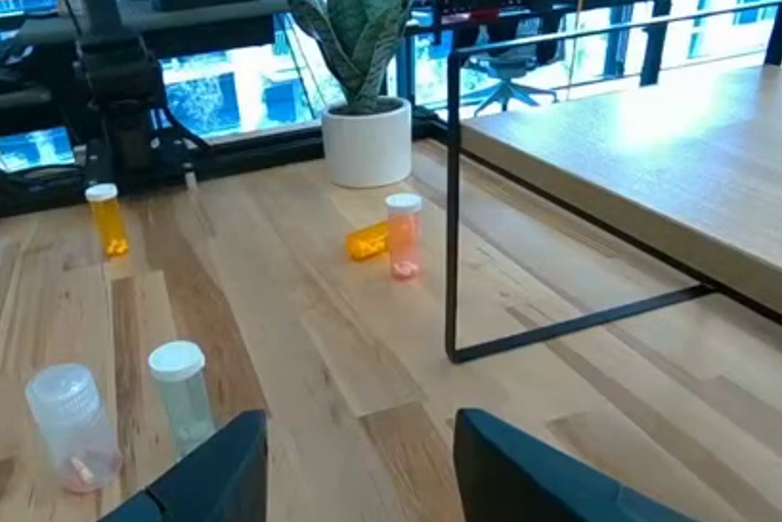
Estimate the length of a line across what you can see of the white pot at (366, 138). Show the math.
Actual span ≈ 9.1 cm
Edge pixels: (324, 142), (410, 142)
Apparent span = 410 − 324 = 86 px
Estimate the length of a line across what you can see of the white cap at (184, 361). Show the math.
Actual span ≈ 2.7 cm
Edge pixels: (150, 361), (203, 361)
Apparent span = 203 − 150 = 53 px
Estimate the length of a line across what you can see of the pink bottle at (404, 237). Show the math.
Actual span ≈ 6.6 cm
Edge pixels: (404, 194), (404, 278)
Apparent span = 278 − 194 = 84 px
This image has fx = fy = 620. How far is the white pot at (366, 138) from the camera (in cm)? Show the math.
Depth = focal length × actual span ÷ apparent span = 620 × 9.1 ÷ 86 = 65.6 cm
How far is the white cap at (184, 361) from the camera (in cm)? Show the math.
Depth = focal length × actual span ÷ apparent span = 620 × 2.7 ÷ 53 = 31.6 cm
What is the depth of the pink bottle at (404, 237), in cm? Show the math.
Depth = focal length × actual span ÷ apparent span = 620 × 6.6 ÷ 84 = 48.7 cm
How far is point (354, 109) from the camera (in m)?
0.656
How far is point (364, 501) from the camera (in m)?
0.301
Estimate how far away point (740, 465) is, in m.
0.299
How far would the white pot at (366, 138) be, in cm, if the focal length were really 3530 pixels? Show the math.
Depth = focal length × actual span ÷ apparent span = 3530 × 9.1 ÷ 86 = 373.5 cm
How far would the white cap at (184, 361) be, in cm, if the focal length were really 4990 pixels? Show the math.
Depth = focal length × actual span ÷ apparent span = 4990 × 2.7 ÷ 53 = 254.2 cm
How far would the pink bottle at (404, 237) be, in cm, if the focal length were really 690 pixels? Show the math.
Depth = focal length × actual span ÷ apparent span = 690 × 6.6 ÷ 84 = 54.2 cm
